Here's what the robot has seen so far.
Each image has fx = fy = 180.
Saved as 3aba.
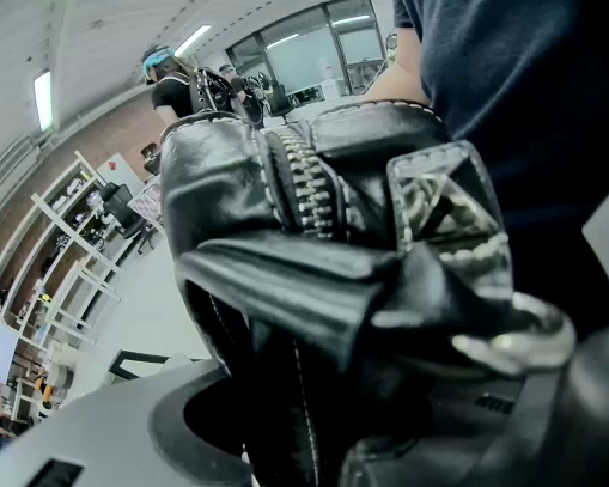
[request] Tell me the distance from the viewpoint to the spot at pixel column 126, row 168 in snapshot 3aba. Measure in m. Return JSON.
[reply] {"answer_m": 2.33}
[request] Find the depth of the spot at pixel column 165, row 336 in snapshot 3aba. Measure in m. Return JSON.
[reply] {"answer_m": 1.10}
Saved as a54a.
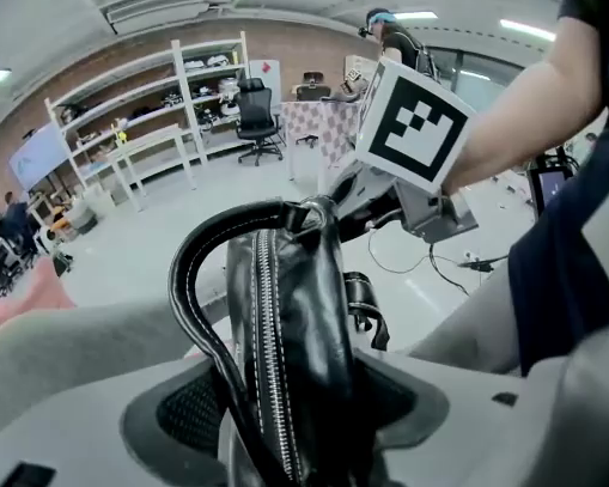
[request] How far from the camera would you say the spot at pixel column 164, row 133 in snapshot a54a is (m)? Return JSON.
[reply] {"answer_m": 1.54}
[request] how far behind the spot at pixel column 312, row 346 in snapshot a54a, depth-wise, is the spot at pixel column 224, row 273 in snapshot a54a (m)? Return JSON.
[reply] {"answer_m": 0.16}
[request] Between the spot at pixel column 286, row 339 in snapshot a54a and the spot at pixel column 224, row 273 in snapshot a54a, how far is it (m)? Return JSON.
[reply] {"answer_m": 0.19}
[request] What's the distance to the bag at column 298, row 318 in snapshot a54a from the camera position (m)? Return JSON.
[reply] {"answer_m": 0.09}
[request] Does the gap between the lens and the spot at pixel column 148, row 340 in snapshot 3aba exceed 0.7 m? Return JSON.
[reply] {"answer": true}
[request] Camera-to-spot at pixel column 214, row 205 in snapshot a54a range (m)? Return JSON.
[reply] {"answer_m": 1.65}
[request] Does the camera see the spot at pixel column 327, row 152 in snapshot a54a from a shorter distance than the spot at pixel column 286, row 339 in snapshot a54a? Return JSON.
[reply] {"answer": false}
